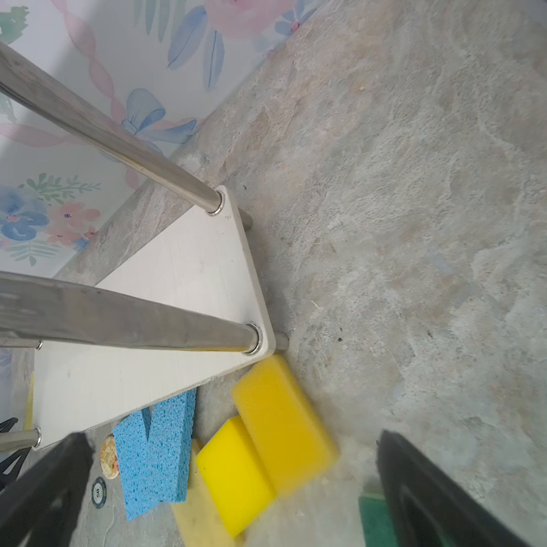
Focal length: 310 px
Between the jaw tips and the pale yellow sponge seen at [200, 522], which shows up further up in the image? The jaw tips
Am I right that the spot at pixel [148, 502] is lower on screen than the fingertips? Yes
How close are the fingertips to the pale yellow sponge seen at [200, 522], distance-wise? Around 0.333 metres
